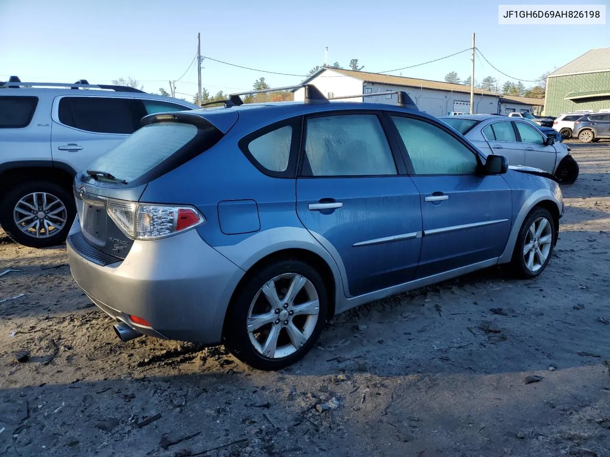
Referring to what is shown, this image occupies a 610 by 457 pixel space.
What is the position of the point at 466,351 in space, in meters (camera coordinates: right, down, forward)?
(1.14, 0.87, 3.42)

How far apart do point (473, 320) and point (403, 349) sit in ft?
2.79

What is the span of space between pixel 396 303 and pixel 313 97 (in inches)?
76.8

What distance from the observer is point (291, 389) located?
293 centimetres

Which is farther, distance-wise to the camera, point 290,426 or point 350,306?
point 350,306

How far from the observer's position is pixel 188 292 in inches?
104

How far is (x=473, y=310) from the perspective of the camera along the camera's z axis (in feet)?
13.6

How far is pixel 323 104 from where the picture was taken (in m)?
3.45

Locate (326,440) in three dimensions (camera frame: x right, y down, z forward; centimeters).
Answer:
(11, 109, 249)

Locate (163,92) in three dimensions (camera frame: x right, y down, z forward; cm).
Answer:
(-2248, -2165, 7656)

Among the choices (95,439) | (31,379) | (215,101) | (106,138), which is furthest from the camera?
(106,138)

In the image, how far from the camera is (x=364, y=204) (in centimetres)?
335

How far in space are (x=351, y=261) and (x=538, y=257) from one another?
2.66 meters

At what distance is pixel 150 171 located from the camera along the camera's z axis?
277cm

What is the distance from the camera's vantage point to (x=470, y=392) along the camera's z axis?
2904 millimetres

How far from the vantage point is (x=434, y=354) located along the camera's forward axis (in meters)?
3.37

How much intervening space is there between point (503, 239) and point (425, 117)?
4.60 feet

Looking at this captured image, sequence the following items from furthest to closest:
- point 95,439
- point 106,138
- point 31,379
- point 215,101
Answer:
point 106,138 > point 215,101 > point 31,379 > point 95,439

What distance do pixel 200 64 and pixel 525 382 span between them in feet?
148

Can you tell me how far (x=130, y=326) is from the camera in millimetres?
2812

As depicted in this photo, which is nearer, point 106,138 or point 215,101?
point 215,101

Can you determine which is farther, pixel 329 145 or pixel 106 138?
pixel 106 138

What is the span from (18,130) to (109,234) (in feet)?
12.7
